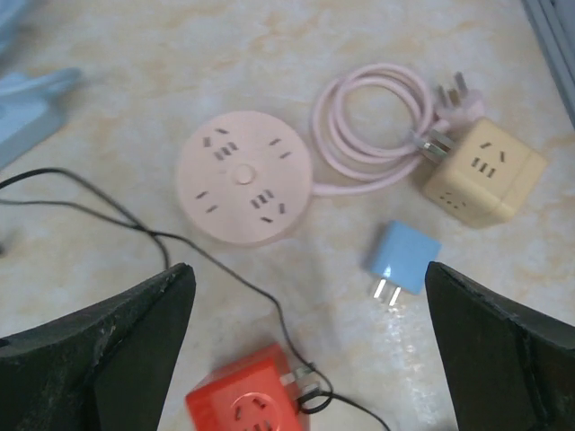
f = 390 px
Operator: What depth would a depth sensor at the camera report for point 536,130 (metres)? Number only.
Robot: 0.313
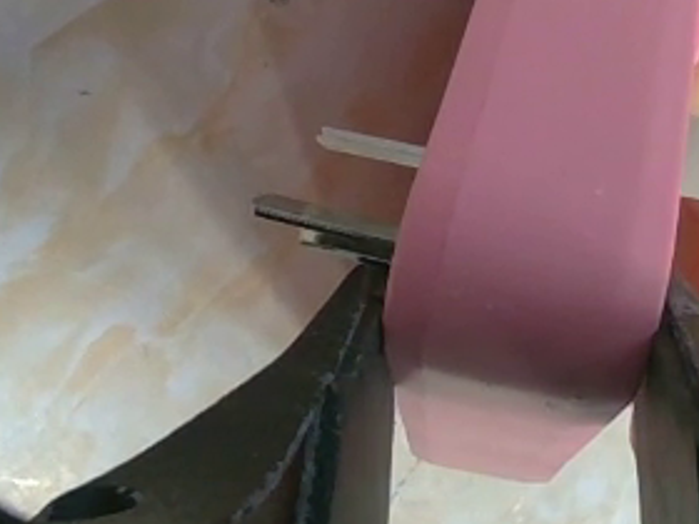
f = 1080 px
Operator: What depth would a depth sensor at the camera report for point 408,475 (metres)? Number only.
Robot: 0.272
